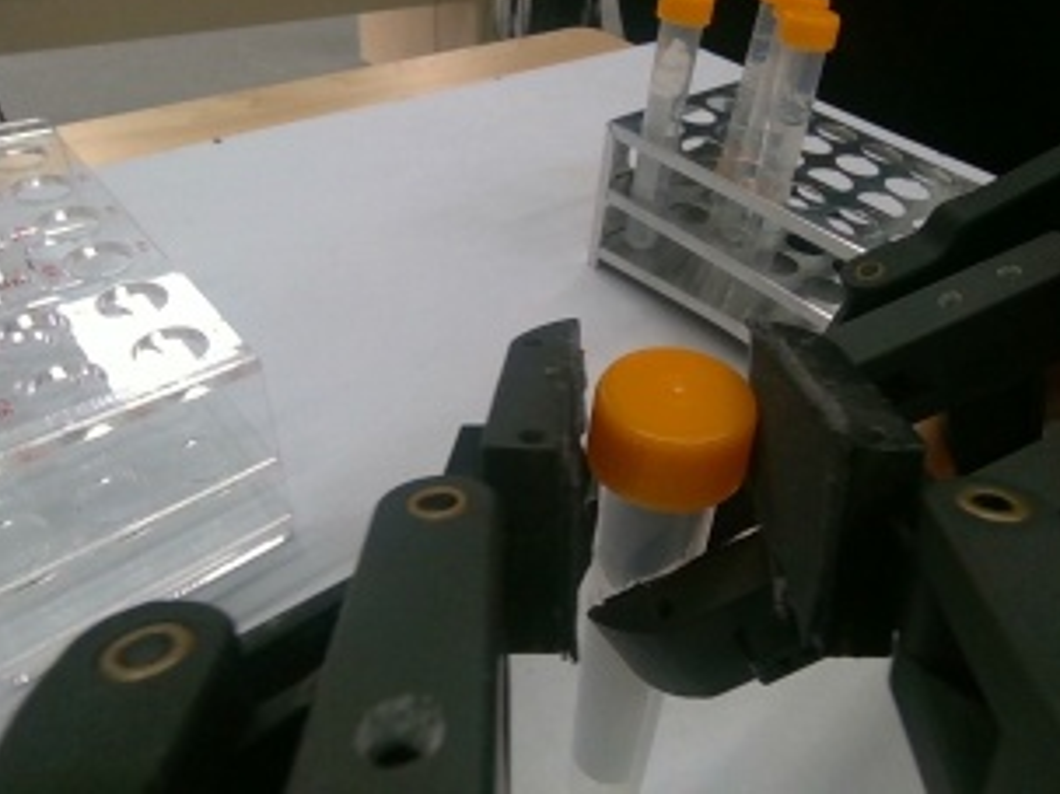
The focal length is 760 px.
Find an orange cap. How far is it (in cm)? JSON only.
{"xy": [673, 421], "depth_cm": 9.0}
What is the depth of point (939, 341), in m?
0.125
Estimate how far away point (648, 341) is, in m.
0.332
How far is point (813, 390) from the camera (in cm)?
8.2
